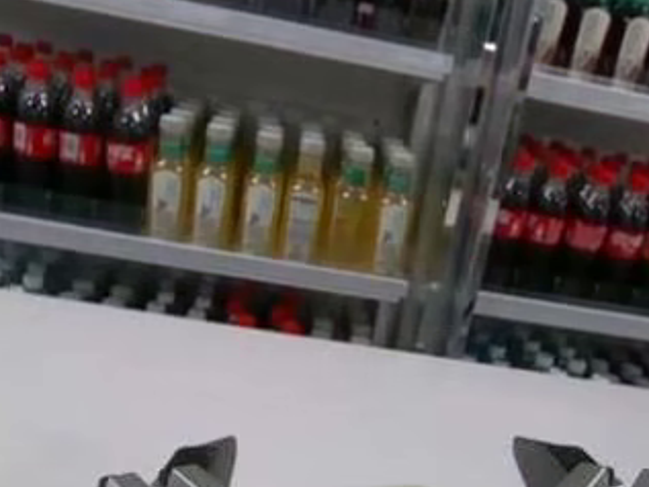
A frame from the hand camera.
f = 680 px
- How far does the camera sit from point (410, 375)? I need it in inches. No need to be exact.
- About 23 in
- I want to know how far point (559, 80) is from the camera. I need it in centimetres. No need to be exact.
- About 104 cm
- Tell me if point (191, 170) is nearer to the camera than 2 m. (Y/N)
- Y
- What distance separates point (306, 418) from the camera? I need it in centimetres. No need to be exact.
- About 48 cm
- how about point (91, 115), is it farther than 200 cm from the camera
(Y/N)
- N
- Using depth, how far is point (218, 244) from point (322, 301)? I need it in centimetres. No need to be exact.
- About 30 cm
